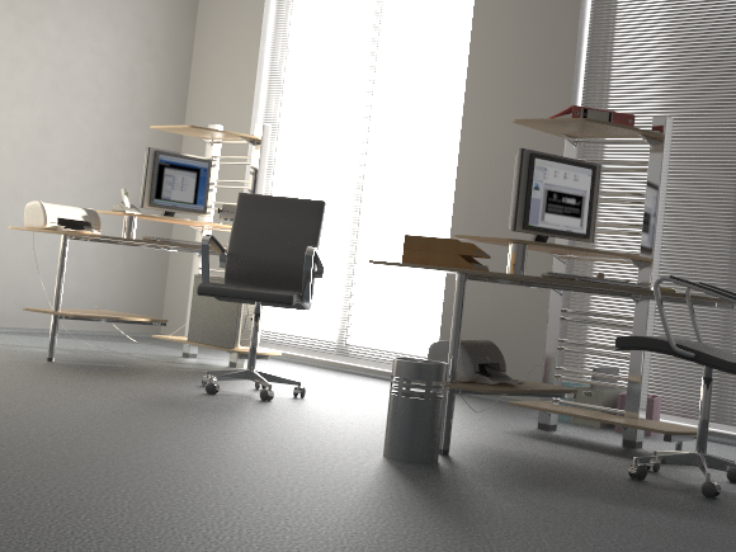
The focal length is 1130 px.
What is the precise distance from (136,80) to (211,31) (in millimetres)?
747

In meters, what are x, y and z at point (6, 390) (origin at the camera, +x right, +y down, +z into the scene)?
(-1.58, 0.50, 4.93)

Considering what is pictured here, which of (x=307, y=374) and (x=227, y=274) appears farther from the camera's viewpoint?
(x=307, y=374)

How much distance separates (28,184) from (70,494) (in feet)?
17.7

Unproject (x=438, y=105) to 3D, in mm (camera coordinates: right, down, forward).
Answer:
(475, -1147, 7547)

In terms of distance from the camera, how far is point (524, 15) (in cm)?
691

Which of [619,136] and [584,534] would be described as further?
[619,136]

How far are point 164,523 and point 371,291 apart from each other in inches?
193

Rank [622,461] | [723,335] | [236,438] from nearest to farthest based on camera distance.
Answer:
1. [236,438]
2. [622,461]
3. [723,335]

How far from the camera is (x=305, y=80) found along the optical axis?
27.6ft

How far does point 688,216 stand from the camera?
6.19m

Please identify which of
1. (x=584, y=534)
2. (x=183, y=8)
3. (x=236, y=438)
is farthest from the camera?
(x=183, y=8)

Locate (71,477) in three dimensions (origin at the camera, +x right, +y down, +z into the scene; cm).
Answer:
(-85, 58, 324)

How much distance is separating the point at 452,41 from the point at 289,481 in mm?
4486

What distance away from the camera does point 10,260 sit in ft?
26.2

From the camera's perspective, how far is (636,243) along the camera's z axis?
6.38m

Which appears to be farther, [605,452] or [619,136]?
[619,136]

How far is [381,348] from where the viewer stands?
773cm

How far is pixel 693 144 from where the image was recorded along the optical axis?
6.19m

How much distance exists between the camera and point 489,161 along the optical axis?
23.0 feet

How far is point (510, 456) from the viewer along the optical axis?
4.61 m

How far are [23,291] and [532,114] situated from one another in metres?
3.86

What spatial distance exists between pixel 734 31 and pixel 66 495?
4.56m
